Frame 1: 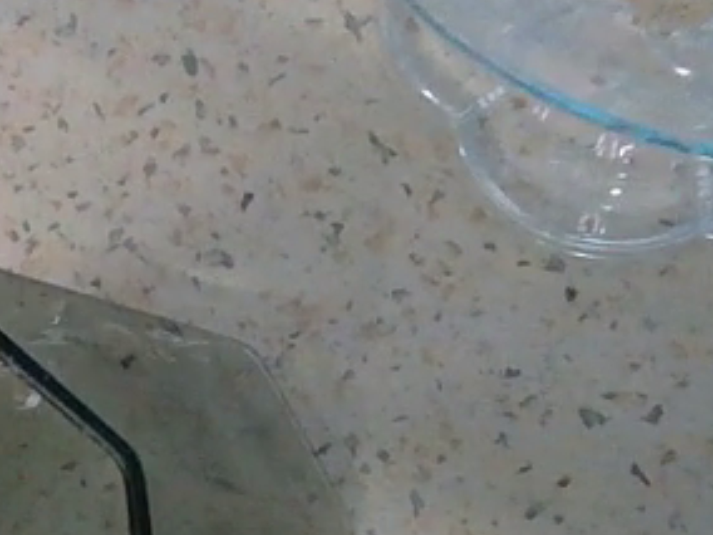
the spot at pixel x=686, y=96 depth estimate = 9.8 cm
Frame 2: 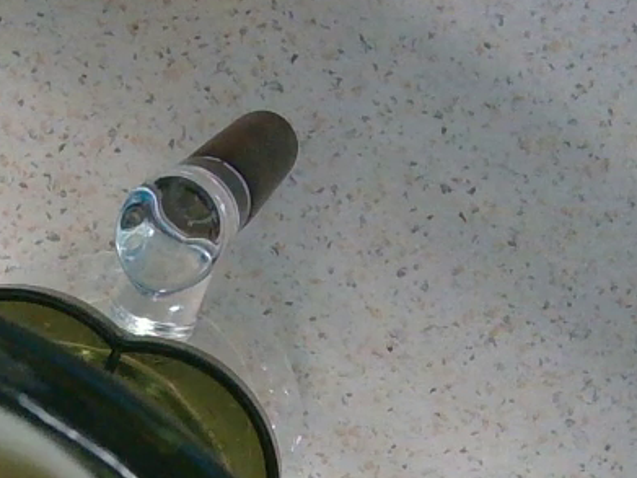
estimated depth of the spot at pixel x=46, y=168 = 21.9 cm
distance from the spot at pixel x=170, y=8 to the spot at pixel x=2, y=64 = 6.1 cm
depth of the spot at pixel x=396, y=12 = 23.8 cm
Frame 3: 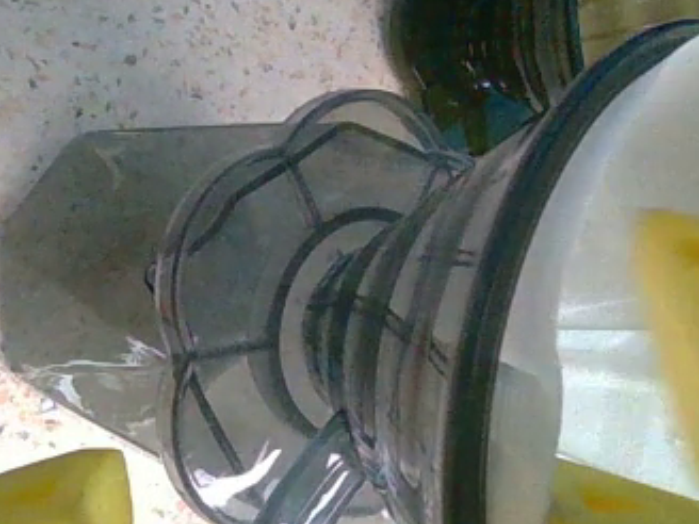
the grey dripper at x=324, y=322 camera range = 14.7 cm
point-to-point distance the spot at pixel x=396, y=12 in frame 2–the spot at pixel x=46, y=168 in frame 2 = 13.7 cm
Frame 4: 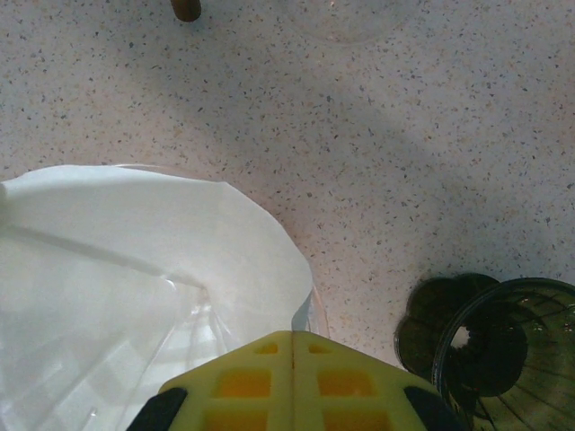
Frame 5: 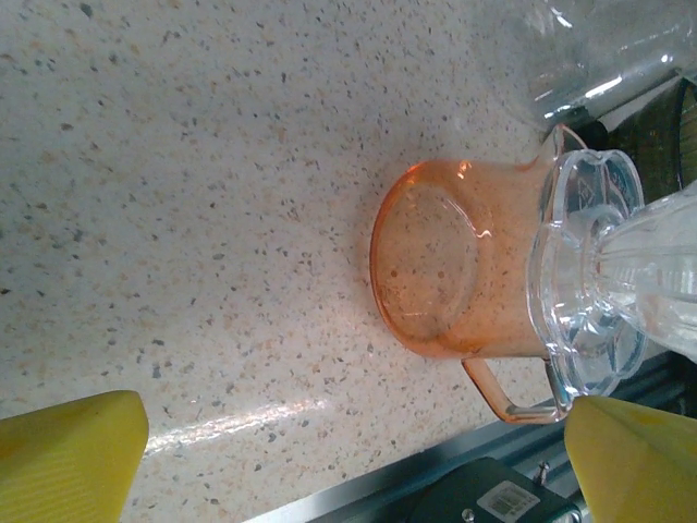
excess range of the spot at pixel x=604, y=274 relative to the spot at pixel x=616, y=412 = 6.6 cm
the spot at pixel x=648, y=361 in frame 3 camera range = 13.6 cm
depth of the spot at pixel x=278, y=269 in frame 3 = 15.9 cm
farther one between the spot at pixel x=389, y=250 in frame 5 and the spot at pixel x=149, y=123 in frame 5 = the spot at pixel x=389, y=250 in frame 5
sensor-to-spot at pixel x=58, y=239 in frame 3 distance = 22.9 cm
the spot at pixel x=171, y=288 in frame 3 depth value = 14.9 cm
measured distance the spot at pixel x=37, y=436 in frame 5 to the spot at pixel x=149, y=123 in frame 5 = 11.4 cm
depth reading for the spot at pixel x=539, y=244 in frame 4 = 26.3 cm
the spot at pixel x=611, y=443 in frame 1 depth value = 17.1 cm
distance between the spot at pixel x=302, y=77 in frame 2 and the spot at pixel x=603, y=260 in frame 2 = 13.0 cm
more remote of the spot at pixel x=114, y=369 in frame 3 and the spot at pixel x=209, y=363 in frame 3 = the spot at pixel x=114, y=369 in frame 3
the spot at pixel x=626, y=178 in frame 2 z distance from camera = 24.5 cm
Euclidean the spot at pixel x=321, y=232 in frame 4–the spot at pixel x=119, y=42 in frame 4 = 21.1 cm
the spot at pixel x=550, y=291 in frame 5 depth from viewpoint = 14.1 cm
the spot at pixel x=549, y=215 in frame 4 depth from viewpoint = 26.4 cm
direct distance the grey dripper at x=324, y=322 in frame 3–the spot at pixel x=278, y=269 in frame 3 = 1.8 cm
